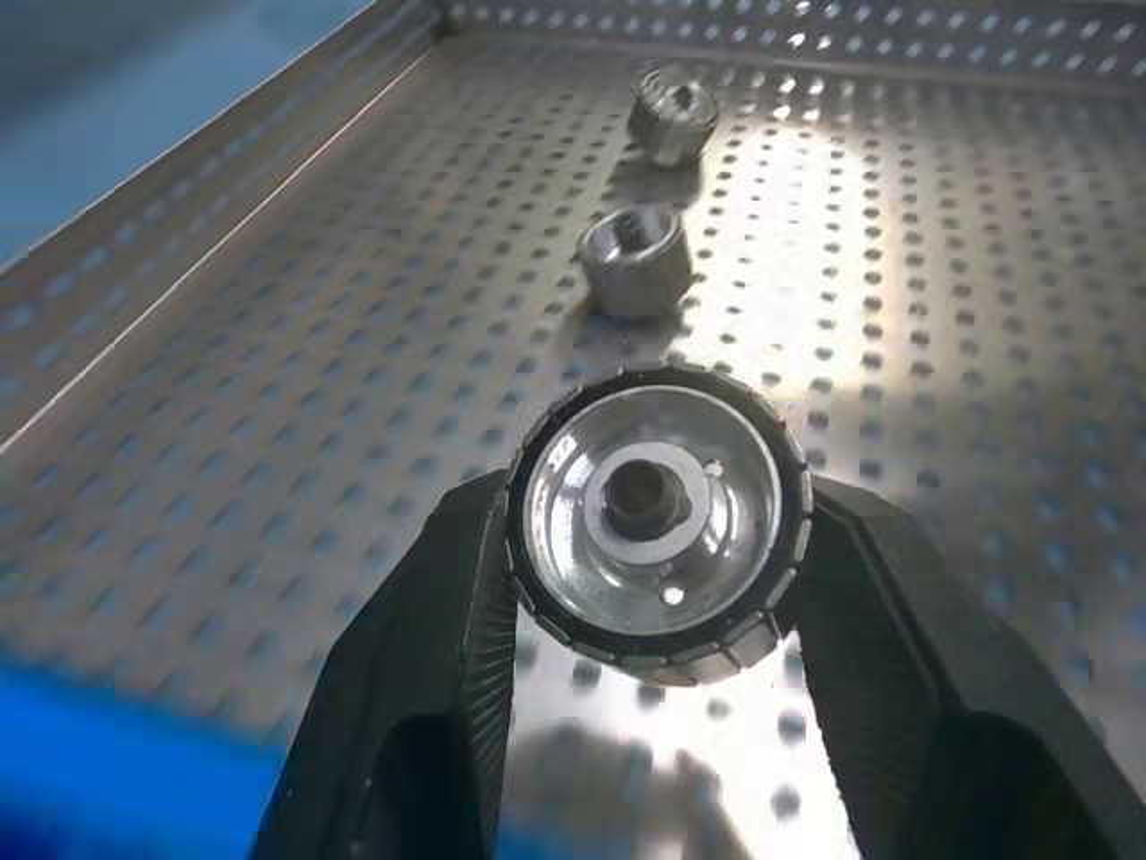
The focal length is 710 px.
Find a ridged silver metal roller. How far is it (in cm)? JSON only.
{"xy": [654, 524], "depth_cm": 8.7}
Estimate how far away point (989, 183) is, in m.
0.29
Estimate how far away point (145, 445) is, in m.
0.21
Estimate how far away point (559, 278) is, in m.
0.26
